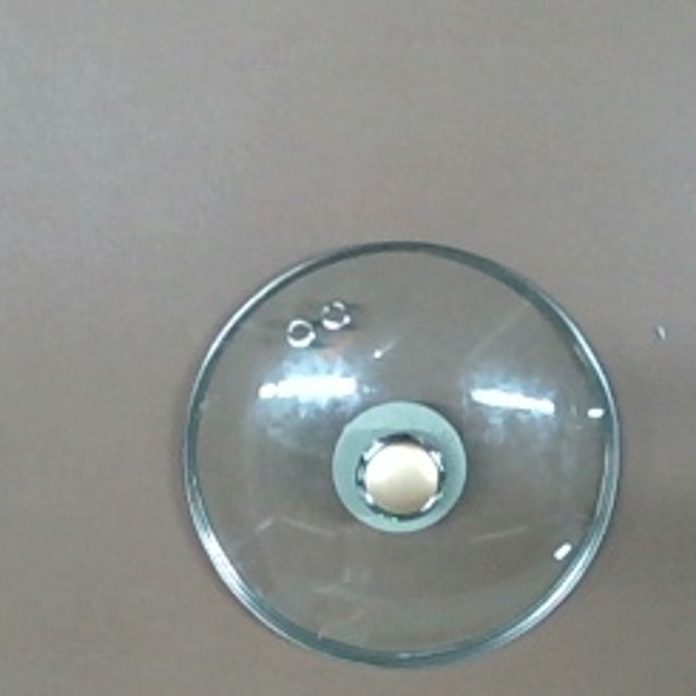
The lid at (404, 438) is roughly 242mm across.
